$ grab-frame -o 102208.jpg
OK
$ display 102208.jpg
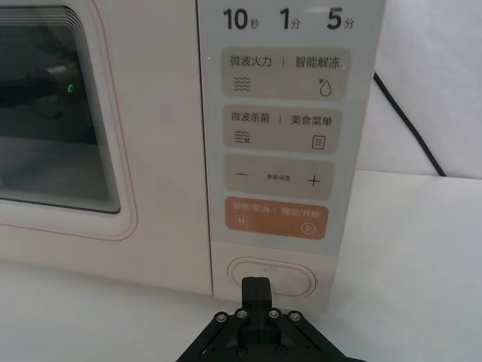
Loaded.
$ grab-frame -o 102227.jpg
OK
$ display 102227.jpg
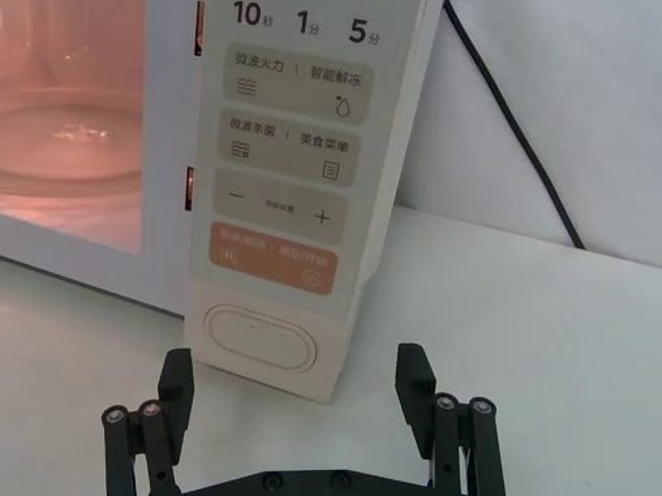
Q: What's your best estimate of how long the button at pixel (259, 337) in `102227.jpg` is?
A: 5.7 cm
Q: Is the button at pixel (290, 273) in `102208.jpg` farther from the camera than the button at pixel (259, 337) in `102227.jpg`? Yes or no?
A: no
